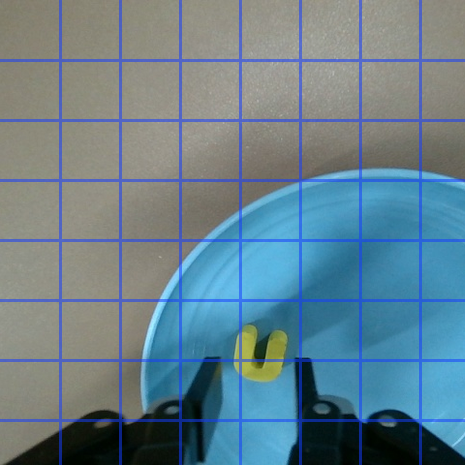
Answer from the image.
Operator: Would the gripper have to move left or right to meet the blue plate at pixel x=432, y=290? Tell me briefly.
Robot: right
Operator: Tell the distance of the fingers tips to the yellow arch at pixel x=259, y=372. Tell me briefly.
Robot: Estimated at 0.7 cm.
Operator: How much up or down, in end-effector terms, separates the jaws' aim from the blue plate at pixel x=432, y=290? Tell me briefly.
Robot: A correction of 3.8 cm up.
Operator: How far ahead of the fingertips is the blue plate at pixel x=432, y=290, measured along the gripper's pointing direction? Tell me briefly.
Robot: Approx. 0.8 cm.
